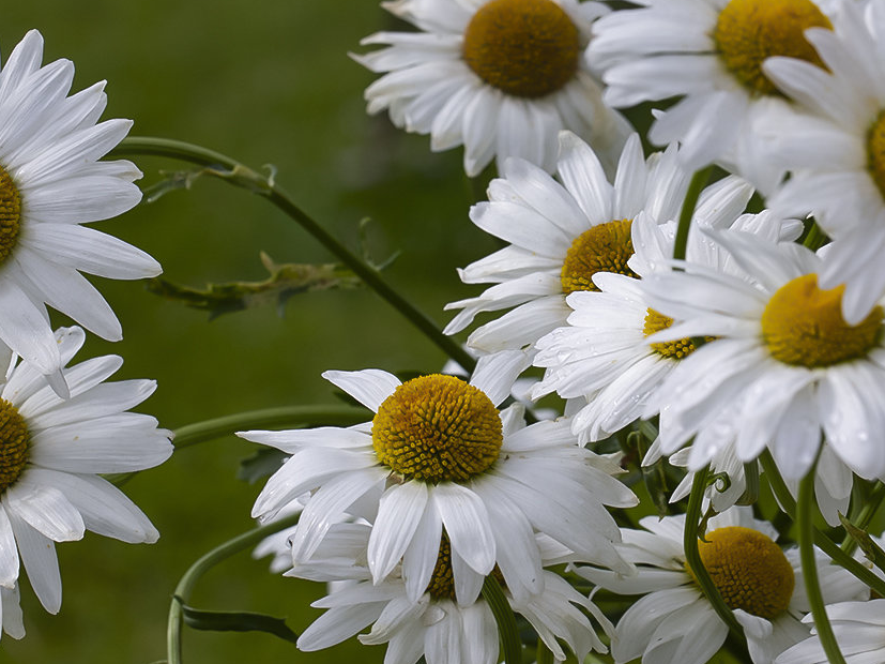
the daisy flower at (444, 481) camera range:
29.4 cm
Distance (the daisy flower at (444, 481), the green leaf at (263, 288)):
9.9 cm
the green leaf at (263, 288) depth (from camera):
38.0 cm
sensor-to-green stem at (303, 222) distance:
37.5 cm
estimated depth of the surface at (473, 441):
29.5 cm
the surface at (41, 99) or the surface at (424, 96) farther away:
the surface at (424, 96)
